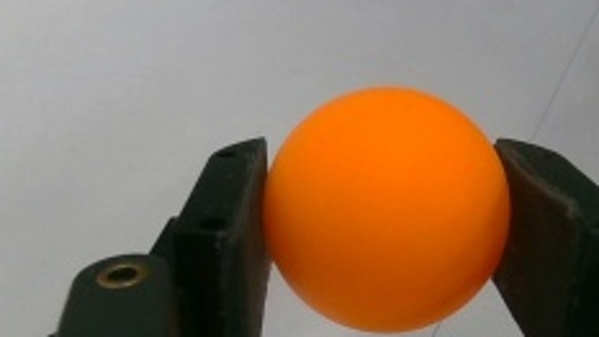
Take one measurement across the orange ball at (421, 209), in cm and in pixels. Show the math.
Physical span ~ 4.2 cm
Opposite edges: (266, 209), (507, 209)
Span in the image = 507 - 266 = 241 px
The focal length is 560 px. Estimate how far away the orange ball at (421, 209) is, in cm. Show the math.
Distance = focal length * physical span / span in the image = 560 * 4.2 / 241 = 9.8 cm
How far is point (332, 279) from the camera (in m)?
0.094
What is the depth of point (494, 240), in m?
0.097
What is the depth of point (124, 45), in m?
0.257
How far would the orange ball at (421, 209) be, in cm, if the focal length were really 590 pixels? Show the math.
Distance = focal length * physical span / span in the image = 590 * 4.2 / 241 = 10.3 cm
